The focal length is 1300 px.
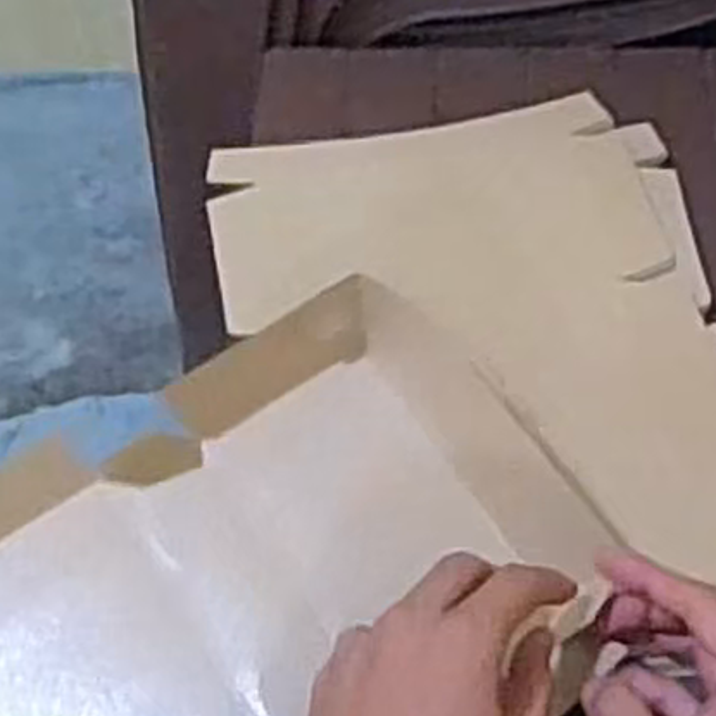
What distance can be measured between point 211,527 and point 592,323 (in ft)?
0.756

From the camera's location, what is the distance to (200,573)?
586 mm

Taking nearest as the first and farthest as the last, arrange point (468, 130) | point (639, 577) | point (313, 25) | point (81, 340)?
point (639, 577) → point (468, 130) → point (313, 25) → point (81, 340)

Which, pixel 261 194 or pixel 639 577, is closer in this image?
pixel 639 577

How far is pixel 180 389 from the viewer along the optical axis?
1.982ft

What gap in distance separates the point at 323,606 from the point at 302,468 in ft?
0.210

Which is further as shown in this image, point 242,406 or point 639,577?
point 242,406

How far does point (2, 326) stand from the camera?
1.497 meters

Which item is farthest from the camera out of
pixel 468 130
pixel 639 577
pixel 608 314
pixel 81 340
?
pixel 81 340

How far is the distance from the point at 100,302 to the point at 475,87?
78.8 cm

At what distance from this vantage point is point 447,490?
600 mm

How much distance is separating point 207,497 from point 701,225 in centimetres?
32.9

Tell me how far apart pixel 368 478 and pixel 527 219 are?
0.204m

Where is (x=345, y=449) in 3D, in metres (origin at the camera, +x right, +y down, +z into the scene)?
(-0.006, 0.042, 0.602)

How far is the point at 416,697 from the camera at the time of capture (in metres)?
0.461

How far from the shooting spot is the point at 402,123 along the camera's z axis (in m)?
0.820

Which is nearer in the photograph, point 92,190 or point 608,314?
point 608,314

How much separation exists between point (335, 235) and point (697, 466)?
23.4 cm

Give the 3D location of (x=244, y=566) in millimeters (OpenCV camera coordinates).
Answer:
(-52, 95, 585)

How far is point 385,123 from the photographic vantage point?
819 mm

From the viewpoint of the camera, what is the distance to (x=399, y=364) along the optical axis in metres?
0.607

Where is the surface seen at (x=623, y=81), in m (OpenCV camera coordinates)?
(0.163, -0.169, 0.808)

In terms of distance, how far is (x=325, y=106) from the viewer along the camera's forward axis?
0.816m
